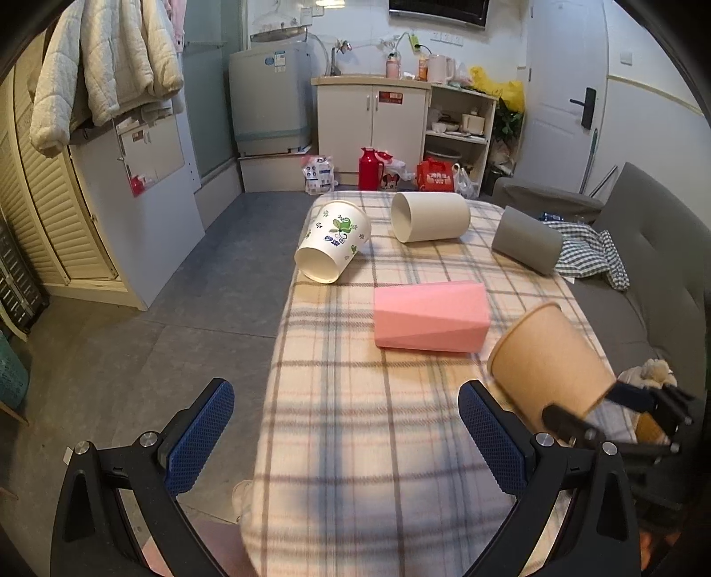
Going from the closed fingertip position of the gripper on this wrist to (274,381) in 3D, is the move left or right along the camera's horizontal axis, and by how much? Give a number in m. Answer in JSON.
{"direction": "left", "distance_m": 0.061}

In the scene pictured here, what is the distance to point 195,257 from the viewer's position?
125.4cm

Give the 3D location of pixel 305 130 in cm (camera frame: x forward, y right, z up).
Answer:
(157.9, -27.5, 118.0)

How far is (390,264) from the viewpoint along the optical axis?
1.121 feet

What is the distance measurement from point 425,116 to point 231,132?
1.33m

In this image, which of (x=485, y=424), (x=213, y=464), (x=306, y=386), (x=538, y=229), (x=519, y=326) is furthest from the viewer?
(x=213, y=464)

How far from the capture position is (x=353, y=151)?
1.65m

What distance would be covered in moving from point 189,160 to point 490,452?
63.71 inches

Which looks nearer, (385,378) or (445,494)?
(445,494)

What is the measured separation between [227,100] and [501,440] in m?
2.08

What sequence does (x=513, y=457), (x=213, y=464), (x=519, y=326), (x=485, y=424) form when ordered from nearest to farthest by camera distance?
(x=513, y=457) < (x=485, y=424) < (x=519, y=326) < (x=213, y=464)

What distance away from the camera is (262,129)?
1489 millimetres

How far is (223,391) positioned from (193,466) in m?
0.03

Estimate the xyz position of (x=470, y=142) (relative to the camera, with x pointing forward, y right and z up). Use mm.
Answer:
(1632, 938, 1213)

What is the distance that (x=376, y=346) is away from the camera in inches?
10.00

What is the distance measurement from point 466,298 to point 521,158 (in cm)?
215.8

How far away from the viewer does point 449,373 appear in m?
0.23

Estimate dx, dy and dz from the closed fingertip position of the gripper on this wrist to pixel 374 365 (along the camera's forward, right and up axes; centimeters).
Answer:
(10.9, 2.6, -2.0)

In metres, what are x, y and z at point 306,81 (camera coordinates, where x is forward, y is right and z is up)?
(1.379, -0.264, 1.503)

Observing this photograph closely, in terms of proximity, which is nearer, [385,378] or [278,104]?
[385,378]

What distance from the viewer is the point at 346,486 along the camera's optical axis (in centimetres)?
16.5

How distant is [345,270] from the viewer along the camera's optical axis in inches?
13.04

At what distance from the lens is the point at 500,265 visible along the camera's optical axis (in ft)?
1.14

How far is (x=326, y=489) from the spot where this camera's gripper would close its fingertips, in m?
0.10

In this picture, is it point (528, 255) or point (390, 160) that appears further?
point (390, 160)

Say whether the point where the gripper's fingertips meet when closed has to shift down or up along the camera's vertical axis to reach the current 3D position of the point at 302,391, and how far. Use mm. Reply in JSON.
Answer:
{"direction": "down", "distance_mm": 38}

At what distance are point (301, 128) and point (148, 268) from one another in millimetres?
1278
